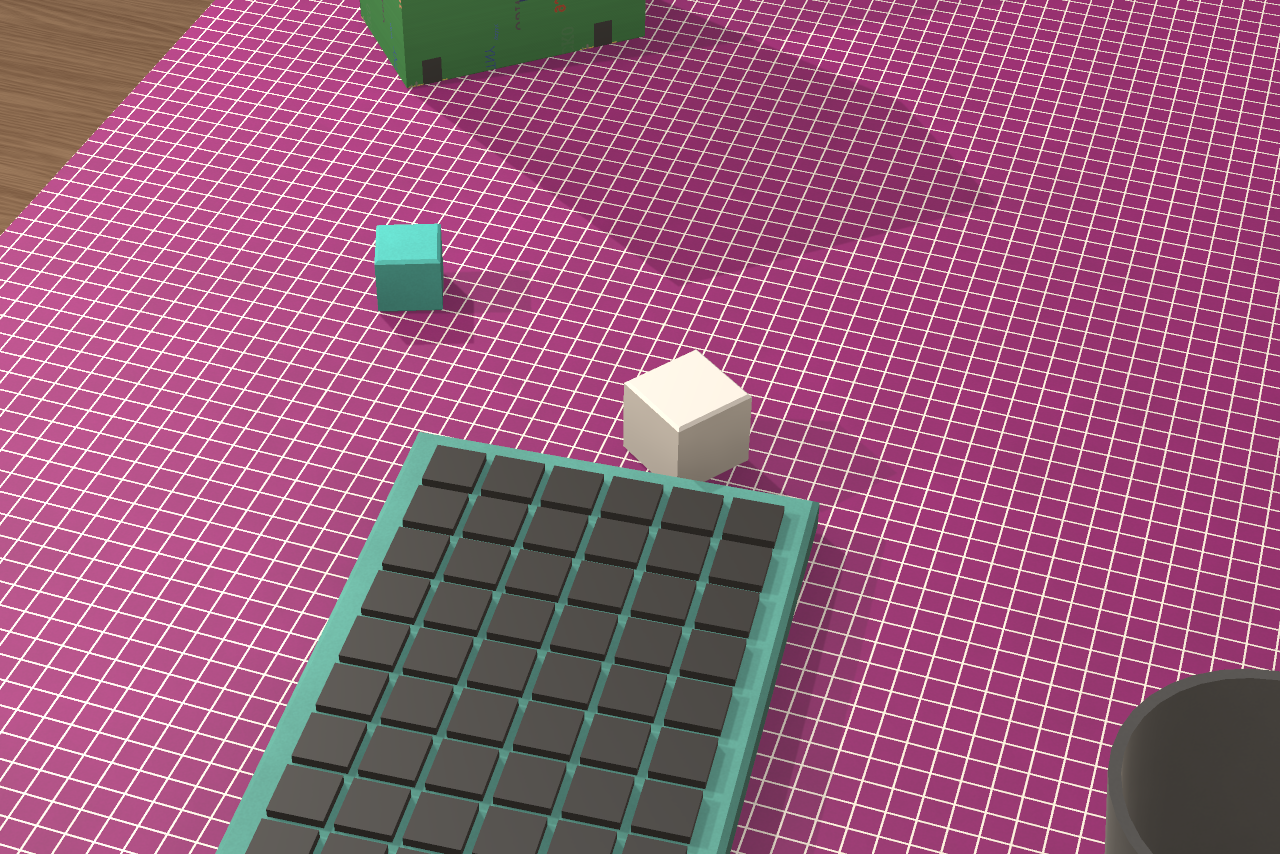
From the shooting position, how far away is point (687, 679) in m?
0.62

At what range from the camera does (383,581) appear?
2.131 feet

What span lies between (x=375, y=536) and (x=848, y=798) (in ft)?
0.54

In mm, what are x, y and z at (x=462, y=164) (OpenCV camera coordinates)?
(-67, -100, 838)

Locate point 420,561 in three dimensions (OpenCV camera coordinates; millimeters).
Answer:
(-65, 40, 656)

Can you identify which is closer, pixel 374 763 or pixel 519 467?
pixel 374 763

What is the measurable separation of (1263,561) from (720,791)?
0.20 m

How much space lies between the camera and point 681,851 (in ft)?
1.89

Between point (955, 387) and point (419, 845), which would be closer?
point (419, 845)

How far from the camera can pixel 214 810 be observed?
1.991ft

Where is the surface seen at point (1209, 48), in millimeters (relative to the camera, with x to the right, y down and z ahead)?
(233, -155, 906)

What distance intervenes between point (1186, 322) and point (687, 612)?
23.7 centimetres

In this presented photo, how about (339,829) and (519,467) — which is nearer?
(339,829)

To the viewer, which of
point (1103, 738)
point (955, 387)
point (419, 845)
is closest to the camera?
point (419, 845)

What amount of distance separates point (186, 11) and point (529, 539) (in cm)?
185.3

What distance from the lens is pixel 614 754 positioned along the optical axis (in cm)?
60.2

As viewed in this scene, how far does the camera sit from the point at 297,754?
600mm

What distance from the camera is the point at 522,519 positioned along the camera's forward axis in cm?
67.0

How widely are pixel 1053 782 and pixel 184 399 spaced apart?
1.020 ft

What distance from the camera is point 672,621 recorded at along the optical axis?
0.64m

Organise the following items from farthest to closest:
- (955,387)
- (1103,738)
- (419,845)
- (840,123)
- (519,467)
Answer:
(840,123) → (955,387) → (519,467) → (1103,738) → (419,845)

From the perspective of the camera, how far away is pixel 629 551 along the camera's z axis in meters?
0.66

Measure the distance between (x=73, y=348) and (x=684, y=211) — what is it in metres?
0.23
